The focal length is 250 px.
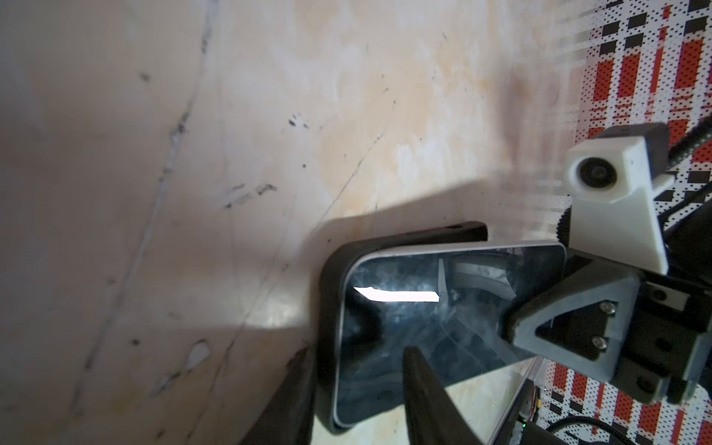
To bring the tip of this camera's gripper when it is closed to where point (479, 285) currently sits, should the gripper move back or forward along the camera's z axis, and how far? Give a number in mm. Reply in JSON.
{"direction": "forward", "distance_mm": 32}

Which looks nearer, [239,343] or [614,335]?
[239,343]

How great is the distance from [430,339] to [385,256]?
0.05 metres

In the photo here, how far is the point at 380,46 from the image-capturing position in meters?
0.10

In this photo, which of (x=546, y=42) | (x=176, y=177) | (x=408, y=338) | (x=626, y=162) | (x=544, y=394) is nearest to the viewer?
(x=176, y=177)

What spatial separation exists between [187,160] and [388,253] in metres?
0.07

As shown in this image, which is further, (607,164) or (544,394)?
(544,394)

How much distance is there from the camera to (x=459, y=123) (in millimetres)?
155

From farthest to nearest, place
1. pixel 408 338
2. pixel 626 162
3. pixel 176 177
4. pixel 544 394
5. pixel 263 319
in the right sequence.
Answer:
pixel 544 394
pixel 626 162
pixel 408 338
pixel 263 319
pixel 176 177

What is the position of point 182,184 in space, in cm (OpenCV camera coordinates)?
(-4.5, -0.8, 6.3)

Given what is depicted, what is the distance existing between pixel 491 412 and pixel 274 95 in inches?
14.91

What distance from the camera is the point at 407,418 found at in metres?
0.09

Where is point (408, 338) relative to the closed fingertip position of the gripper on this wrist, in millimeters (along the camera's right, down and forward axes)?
(21, -4, 13)

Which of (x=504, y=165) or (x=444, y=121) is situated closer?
(x=444, y=121)

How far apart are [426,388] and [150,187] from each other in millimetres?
87

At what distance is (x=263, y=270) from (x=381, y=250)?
0.04 meters

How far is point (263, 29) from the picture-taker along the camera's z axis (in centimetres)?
7.1

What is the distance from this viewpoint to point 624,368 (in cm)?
14.9

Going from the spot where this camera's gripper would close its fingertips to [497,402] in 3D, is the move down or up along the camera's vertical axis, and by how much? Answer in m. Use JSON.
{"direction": "down", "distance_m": 0.162}

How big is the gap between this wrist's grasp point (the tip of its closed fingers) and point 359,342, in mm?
8

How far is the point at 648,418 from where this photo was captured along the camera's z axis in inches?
18.88

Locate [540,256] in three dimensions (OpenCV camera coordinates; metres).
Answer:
(0.102, 0.020, 0.143)

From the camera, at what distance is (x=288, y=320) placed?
0.294 feet

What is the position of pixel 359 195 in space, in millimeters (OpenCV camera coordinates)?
(-1, -10, 105)

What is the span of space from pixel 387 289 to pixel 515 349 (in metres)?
0.11

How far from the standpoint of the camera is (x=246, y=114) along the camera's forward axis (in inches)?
2.80

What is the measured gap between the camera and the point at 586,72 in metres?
0.51
